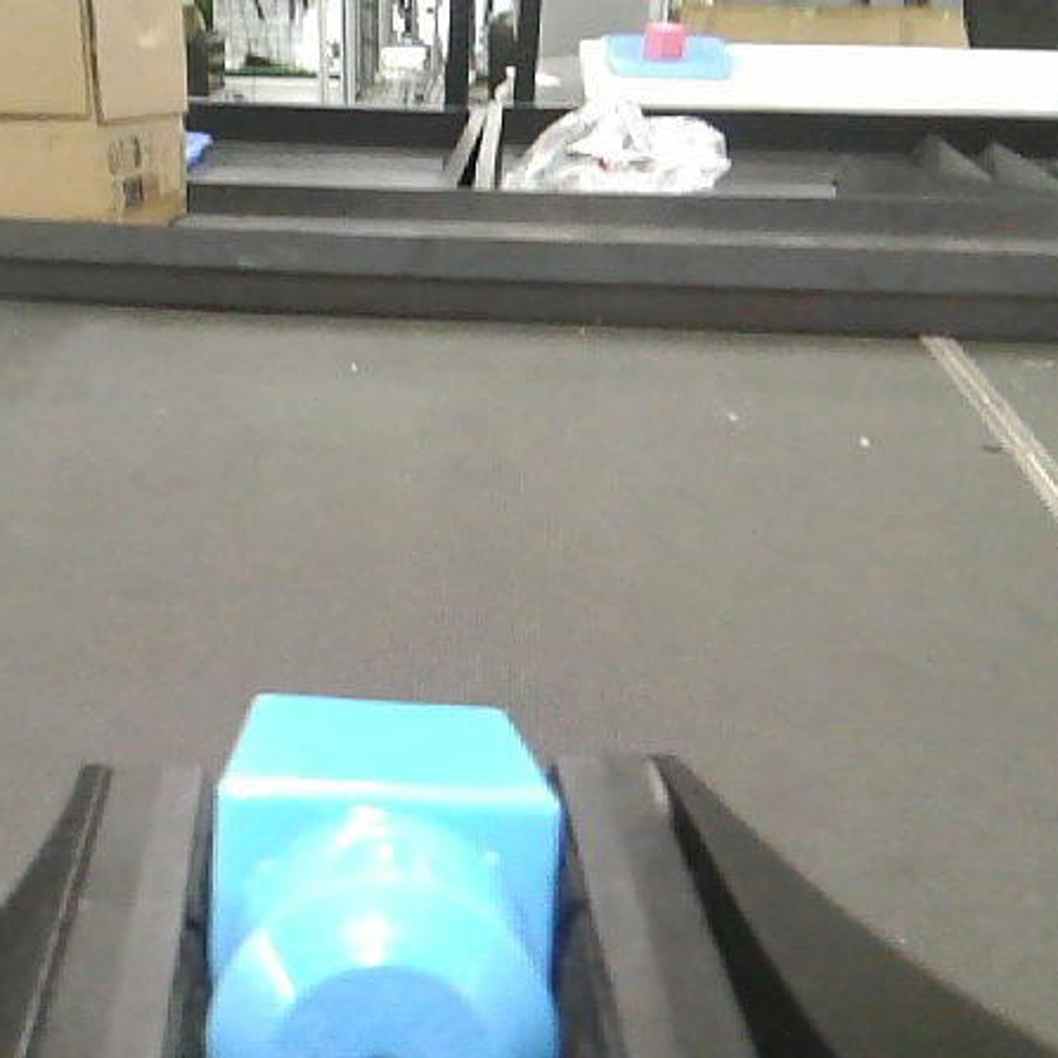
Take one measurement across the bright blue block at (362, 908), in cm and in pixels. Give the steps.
Real size ≈ 3.0 cm
Endpoints: (210, 899), (557, 921)
Size in the image = √((557 - 210)² + (921 - 899)²) = 348 px
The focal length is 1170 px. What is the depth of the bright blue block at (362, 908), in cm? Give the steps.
Distance = focal length · real size / size in the image = 1170 · 3.0 / 348 = 10.1 cm
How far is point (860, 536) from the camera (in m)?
0.747
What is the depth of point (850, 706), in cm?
60.6
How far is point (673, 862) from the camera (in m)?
0.098
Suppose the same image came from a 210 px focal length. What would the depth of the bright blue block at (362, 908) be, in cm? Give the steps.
Distance = focal length · real size / size in the image = 210 · 3.0 / 348 = 1.8 cm
